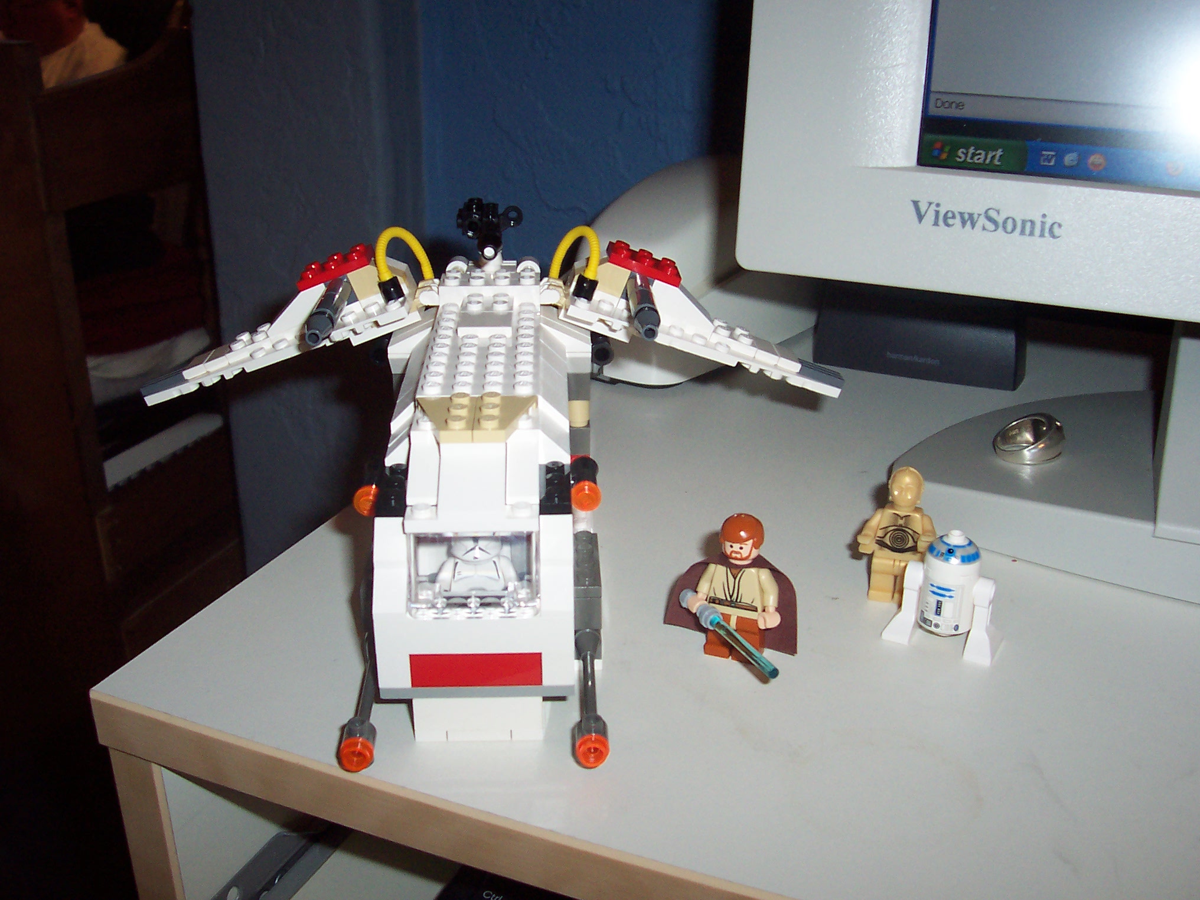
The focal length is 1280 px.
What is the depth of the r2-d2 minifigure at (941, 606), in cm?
35.8
